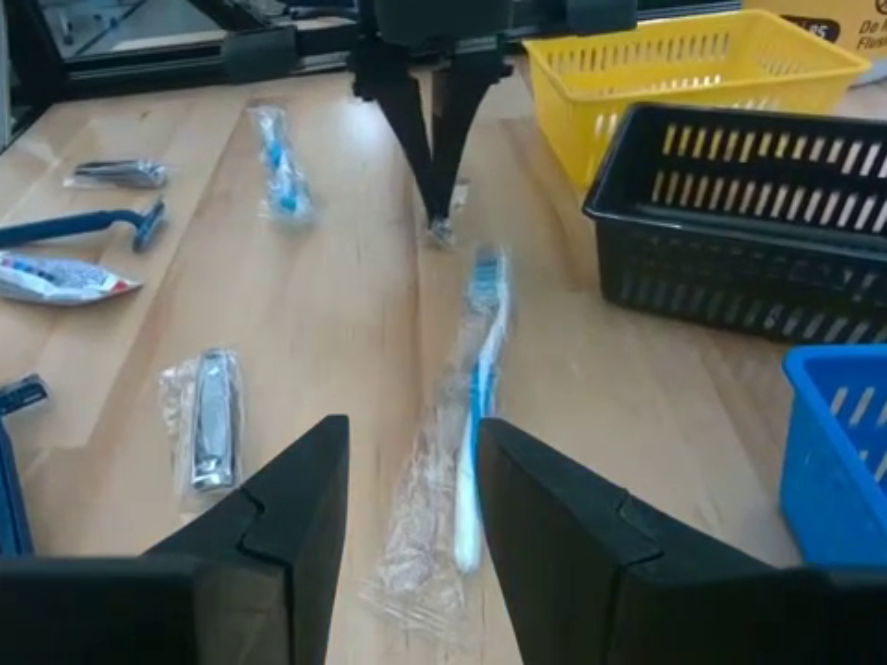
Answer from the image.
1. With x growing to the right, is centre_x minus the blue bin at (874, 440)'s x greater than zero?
No
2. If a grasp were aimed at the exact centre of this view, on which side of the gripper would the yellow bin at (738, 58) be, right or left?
Right
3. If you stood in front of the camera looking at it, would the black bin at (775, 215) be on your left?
Yes
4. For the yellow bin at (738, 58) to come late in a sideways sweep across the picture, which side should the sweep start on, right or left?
Left
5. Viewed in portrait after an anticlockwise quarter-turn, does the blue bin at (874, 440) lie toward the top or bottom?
Top
